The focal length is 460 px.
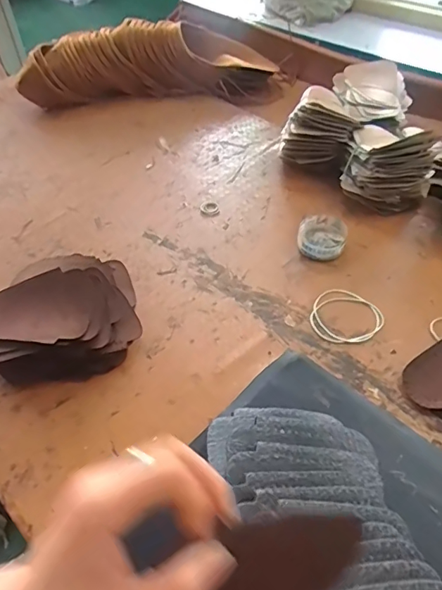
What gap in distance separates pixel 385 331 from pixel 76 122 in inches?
27.67

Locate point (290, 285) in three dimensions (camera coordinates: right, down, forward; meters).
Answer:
(0.089, -0.012, 0.590)

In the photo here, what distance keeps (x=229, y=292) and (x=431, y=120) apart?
55.6cm

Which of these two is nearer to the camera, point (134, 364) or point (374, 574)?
point (374, 574)

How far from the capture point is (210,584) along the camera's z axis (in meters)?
0.229

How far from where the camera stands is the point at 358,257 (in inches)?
24.45

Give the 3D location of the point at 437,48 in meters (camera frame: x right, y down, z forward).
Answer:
(0.481, -0.548, 1.023)

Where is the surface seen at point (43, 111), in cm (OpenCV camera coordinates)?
(-35.0, -36.1, 90.7)

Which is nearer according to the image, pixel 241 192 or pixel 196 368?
pixel 196 368

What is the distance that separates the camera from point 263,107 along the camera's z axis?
0.950 metres

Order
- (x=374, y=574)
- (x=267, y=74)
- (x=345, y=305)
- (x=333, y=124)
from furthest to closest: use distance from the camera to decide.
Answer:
(x=267, y=74) → (x=333, y=124) → (x=345, y=305) → (x=374, y=574)

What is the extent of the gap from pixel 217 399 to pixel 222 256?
21.6cm

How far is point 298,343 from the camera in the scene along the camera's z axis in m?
0.526

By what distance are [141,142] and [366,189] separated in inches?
15.83

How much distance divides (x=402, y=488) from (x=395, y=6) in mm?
1038

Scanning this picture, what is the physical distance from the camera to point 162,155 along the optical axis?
0.795 m

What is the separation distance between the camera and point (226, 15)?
113.9cm

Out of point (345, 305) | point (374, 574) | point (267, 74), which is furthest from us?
point (267, 74)

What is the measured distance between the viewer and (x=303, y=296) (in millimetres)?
576

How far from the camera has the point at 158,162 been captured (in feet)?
2.559

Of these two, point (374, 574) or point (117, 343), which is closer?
point (374, 574)

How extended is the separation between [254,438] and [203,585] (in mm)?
176

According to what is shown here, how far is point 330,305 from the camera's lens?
562 mm
